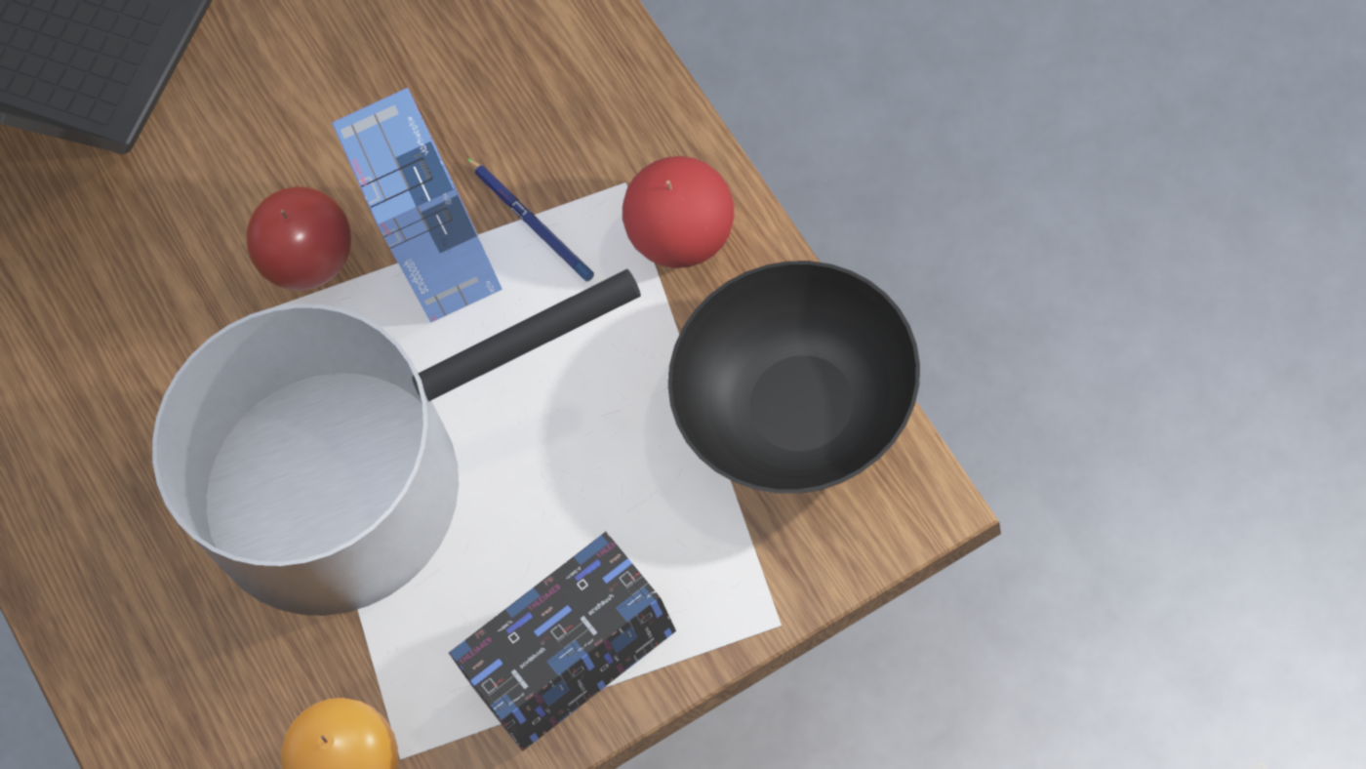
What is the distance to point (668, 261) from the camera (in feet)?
7.193

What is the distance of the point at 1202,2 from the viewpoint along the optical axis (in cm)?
317.1

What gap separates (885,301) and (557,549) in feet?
0.977

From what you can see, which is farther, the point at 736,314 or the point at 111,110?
the point at 111,110

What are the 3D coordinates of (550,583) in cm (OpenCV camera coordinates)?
(-9.2, 13.8, 206.9)

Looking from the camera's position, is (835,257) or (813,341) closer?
(813,341)

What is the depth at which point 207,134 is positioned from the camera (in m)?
2.345

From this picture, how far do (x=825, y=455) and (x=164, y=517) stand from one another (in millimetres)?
496

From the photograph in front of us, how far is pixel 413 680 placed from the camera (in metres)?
2.135

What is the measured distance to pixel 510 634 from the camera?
2059mm

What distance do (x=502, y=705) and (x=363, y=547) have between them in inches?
5.88

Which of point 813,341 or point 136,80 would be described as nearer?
point 813,341

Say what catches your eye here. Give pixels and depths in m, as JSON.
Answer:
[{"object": "pot", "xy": [327, 447], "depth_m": 2.215}, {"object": "box", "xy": [417, 205], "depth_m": 2.096}]

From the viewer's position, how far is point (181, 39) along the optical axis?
237.0 centimetres

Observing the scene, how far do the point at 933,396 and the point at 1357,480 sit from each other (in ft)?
1.412

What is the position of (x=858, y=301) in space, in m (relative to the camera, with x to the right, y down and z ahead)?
(0.127, -0.061, 2.164)

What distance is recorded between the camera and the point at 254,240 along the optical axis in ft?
7.309

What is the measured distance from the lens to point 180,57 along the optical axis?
2.372 m
